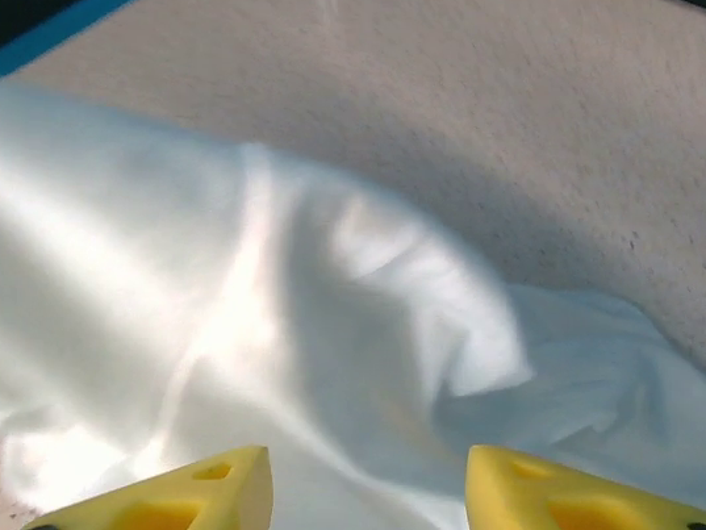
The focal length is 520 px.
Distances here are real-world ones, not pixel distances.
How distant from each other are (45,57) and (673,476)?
696 millimetres

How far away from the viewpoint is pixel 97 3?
638mm

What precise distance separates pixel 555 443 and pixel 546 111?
0.282 metres

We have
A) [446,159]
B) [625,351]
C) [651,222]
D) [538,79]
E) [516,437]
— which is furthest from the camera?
[538,79]

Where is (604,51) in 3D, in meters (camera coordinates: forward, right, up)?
(0.460, 0.225, 0.191)

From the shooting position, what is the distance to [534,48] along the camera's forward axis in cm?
47.5

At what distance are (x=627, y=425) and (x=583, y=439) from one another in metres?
0.030

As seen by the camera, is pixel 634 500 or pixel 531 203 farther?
pixel 531 203

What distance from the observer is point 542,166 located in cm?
40.2

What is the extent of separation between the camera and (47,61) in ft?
1.892

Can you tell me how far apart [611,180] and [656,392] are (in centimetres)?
17.0

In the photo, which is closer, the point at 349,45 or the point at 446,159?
the point at 446,159

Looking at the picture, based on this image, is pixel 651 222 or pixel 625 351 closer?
pixel 625 351

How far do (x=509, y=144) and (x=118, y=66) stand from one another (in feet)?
1.358

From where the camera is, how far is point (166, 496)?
7.2 centimetres

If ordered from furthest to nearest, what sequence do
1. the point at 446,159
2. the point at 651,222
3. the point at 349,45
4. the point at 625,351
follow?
the point at 349,45 → the point at 446,159 → the point at 651,222 → the point at 625,351

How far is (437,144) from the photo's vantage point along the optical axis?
43.0 cm

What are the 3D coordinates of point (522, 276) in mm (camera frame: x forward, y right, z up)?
(355, 118, -8)

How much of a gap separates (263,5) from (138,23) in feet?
0.479

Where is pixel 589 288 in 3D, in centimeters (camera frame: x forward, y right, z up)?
(34.3, 16.0, -1.6)

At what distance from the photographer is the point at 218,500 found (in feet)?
0.229

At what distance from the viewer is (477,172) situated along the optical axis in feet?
1.340

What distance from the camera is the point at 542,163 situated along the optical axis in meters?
0.404
